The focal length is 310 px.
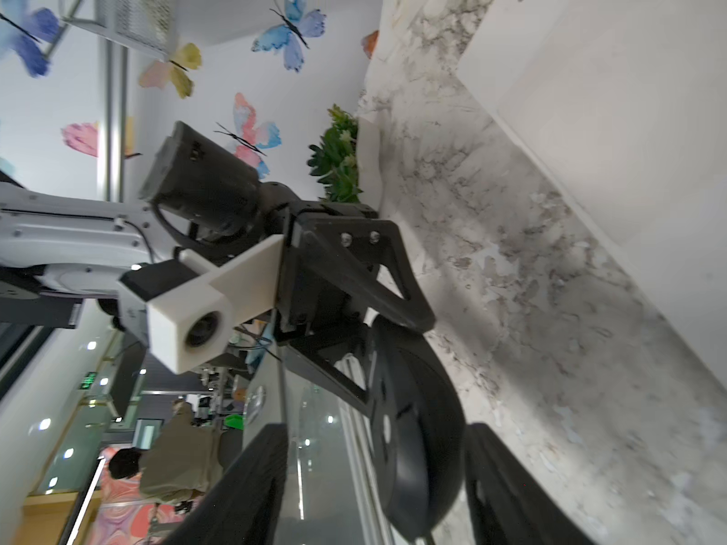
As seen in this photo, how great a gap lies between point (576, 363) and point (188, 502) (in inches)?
117.63

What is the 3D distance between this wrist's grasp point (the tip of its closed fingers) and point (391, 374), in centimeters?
3.5

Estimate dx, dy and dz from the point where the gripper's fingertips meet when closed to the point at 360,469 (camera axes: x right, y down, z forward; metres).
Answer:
(-0.005, 0.144, 0.229)

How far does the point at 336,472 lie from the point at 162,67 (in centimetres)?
66.8

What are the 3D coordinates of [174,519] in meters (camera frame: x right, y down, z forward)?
(-1.666, 2.027, 2.714)

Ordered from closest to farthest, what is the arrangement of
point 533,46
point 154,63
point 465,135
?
point 533,46
point 465,135
point 154,63

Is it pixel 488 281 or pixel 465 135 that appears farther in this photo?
pixel 465 135

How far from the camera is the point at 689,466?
11.2 centimetres

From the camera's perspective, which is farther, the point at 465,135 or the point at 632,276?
the point at 465,135

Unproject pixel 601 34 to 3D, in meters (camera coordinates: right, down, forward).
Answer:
(0.129, -0.120, 0.163)

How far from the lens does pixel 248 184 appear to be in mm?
209

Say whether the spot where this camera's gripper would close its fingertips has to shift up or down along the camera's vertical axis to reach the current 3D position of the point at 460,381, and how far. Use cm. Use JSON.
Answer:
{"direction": "down", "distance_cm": 2.4}

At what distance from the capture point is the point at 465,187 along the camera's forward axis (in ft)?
0.828

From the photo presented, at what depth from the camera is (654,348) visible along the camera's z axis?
126 millimetres

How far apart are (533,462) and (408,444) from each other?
0.102m

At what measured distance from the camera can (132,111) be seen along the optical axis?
0.557 meters

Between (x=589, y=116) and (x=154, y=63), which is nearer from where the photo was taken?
(x=589, y=116)

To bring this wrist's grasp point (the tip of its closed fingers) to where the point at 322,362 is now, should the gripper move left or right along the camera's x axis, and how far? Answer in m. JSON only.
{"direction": "left", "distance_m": 0.026}

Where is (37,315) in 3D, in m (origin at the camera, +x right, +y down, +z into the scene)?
(-0.759, 0.093, 0.719)

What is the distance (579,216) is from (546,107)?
7.1 centimetres

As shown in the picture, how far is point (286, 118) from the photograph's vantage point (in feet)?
2.046

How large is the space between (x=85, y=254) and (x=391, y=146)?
335mm

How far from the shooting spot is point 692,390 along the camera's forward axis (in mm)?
114

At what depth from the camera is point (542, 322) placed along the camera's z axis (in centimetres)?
17.3

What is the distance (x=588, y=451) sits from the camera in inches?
5.59

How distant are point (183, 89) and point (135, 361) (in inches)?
25.85

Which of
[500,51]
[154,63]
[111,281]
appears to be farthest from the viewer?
[154,63]
